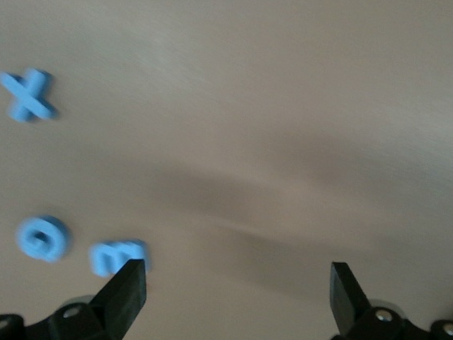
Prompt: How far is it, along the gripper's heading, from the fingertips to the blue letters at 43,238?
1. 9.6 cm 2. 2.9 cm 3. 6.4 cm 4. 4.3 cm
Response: 3

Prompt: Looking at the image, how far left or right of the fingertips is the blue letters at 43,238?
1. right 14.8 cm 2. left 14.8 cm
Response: 2

